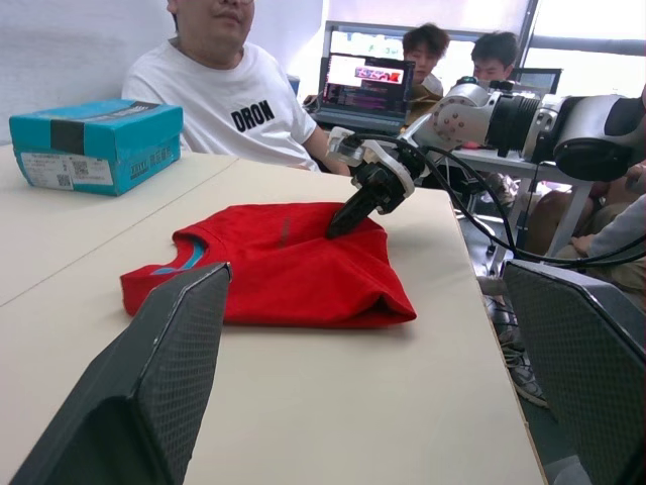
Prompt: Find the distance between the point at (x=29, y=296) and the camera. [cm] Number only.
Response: 32.9

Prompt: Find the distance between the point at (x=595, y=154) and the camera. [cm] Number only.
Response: 36.1

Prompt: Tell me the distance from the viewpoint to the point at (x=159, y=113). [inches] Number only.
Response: 23.7

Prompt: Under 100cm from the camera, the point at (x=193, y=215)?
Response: yes

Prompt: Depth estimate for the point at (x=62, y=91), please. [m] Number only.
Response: 0.742

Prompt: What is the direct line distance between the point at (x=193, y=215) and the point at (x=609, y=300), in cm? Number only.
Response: 49.9

